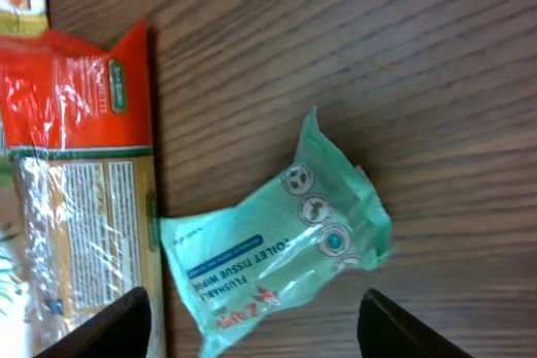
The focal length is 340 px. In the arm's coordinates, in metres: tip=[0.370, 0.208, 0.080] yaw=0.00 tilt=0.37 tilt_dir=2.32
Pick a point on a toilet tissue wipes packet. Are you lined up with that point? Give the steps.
Toilet tissue wipes packet: at (271, 253)
Spot straight below the gripper: (284, 245)
Error right in the picture ≈ -0.005 m
Error up in the picture ≈ -0.004 m
Picture right, in the arm's axes = (cos(yaw), sin(yaw)) = (cos(0.00), sin(0.00)) = (1.000, 0.000)
Picture up, in the arm's axes = (-sin(yaw), cos(yaw)) = (0.000, 1.000)
Move = error right · picture right + error up · picture up = -0.005 · (1.000, 0.000) + (-0.004) · (0.000, 1.000) = (-0.005, -0.004) m
Goal = tip + move = (0.370, 0.208) + (-0.005, -0.004) = (0.365, 0.204) m
Distance to move = √((-0.005)² + (-0.004)²) = 0.006 m
Lined up (within 0.02 m)? 0.006 < 0.02, so yes
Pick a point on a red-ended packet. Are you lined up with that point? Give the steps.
Red-ended packet: at (70, 114)
Spot straight below the gripper: (284, 245)
Error right in the picture ≈ -0.100 m
Error up in the picture ≈ 0.057 m
Picture right, in the arm's axes = (cos(yaw), sin(yaw)) = (cos(0.00), sin(0.00)) = (1.000, 0.000)
Picture up, in the arm's axes = (-sin(yaw), cos(yaw)) = (0.000, 1.000)
Move = error right · picture right + error up · picture up = -0.100 · (1.000, 0.000) + 0.057 · (0.000, 1.000) = (-0.100, 0.057) m
Goal = tip + move = (0.370, 0.208) + (-0.100, 0.057) = (0.270, 0.265) m
Distance to move = √((-0.100)² + 0.057²) = 0.115 m
Lined up (within 0.02 m)? 0.115 ≥ 0.02, so no
